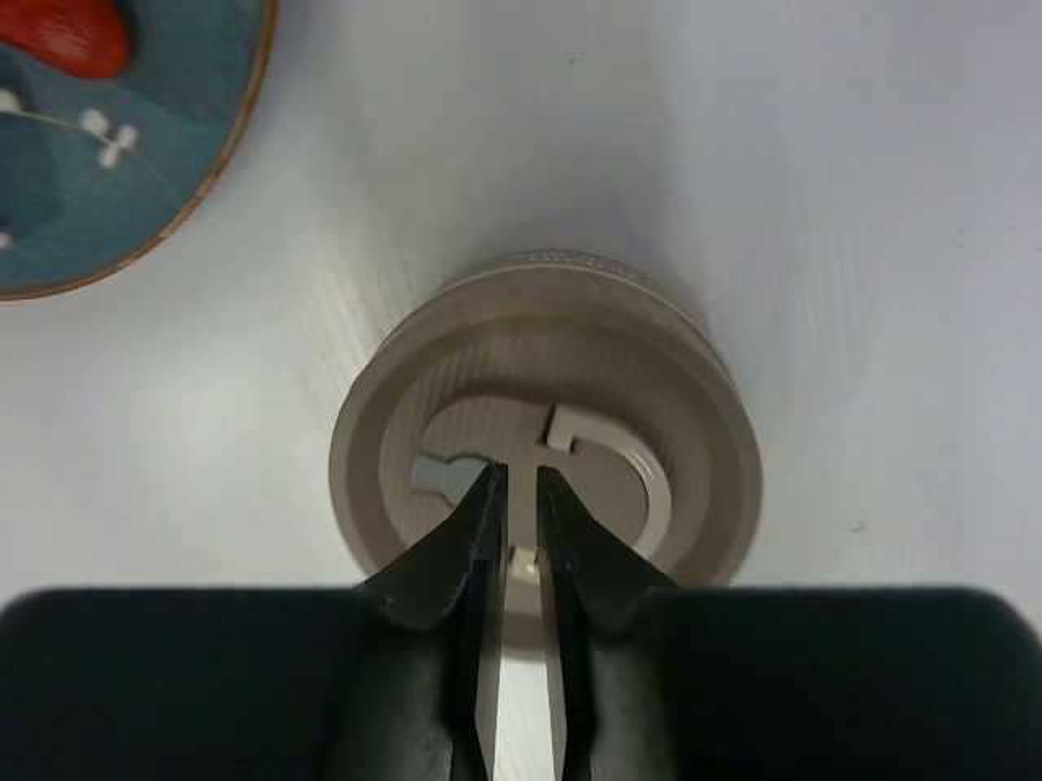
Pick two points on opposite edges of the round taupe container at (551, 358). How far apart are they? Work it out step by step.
Actual size ≈ 11.0 cm
Edge pixels: (337, 518), (730, 379)
Apparent size = sqrt((730 - 337)^2 + (518 - 379)^2) = 417 px
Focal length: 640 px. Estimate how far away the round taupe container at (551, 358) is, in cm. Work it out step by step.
Distance = focal length * actual size / apparent size = 640 * 11.0 / 417 = 16.9 cm
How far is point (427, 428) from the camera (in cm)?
16.4
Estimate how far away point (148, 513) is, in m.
0.260
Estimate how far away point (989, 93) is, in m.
0.181
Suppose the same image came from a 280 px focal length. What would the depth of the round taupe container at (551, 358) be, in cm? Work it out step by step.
Distance = focal length * actual size / apparent size = 280 * 11.0 / 417 = 7.4 cm
